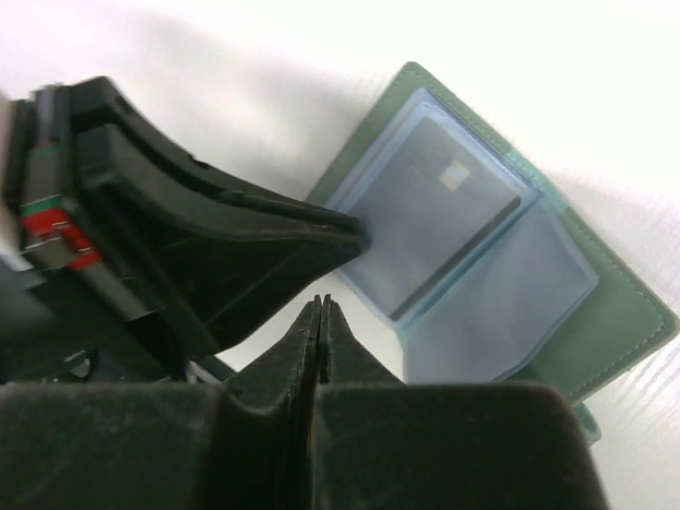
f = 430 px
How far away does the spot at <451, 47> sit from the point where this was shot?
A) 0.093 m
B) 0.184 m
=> B) 0.184 m
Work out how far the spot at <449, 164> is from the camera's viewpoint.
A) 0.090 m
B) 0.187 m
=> B) 0.187 m
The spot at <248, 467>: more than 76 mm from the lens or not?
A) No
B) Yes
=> A) No
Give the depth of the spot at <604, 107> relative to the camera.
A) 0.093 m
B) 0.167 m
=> B) 0.167 m
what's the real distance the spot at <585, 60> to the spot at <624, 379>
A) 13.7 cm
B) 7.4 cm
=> A) 13.7 cm
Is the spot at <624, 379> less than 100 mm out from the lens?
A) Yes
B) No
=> B) No
